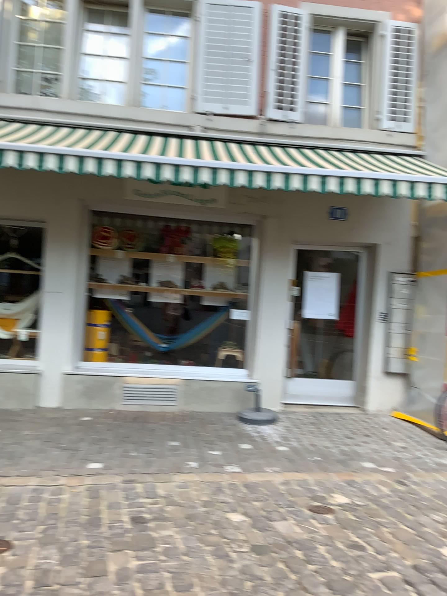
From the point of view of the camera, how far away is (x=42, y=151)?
4.42m

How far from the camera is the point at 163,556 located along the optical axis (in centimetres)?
264

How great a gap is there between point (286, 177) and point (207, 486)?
2758mm

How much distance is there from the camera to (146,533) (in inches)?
114

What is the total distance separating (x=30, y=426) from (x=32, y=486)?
150 centimetres

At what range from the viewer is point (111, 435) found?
15.8 feet

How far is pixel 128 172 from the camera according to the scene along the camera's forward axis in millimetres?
4484

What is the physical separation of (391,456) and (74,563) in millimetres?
2994

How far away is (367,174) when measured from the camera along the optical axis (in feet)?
15.5

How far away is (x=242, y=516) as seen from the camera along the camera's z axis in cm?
316

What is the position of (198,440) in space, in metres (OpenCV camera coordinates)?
(-0.24, 1.44, 4.81)

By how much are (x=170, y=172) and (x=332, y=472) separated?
296 centimetres

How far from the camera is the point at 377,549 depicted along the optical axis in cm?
282

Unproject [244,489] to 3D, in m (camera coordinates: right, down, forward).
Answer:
(0.16, 1.44, 3.62)

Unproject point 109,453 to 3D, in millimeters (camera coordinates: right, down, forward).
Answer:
(-975, 1400, 4281)

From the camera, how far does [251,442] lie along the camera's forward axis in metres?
4.80

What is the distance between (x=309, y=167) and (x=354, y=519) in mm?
3082
